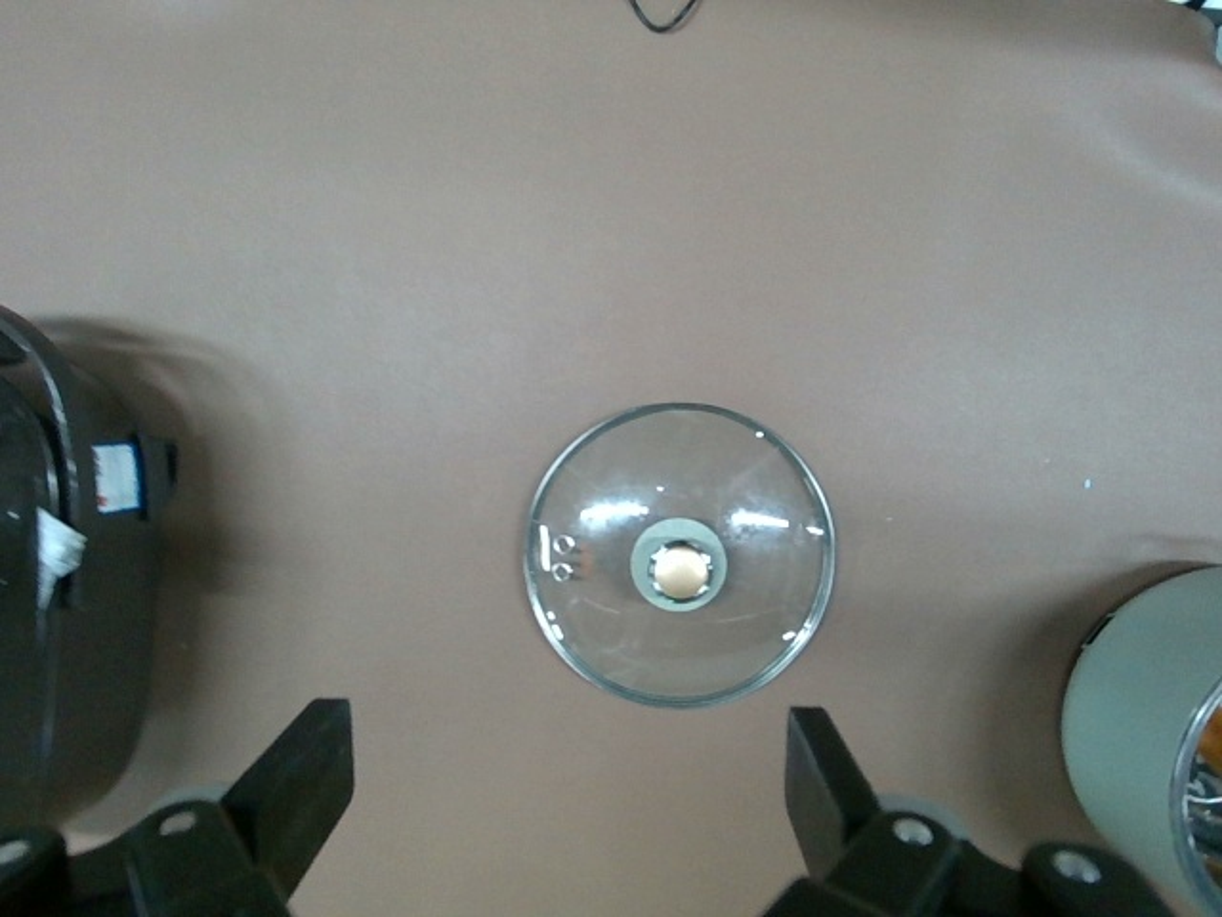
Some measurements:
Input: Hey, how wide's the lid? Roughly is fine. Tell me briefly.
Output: Roughly 24 centimeters.
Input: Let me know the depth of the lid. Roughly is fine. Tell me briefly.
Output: 53 centimeters or so.
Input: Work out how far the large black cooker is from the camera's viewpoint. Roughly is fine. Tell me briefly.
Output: Roughly 46 centimeters.
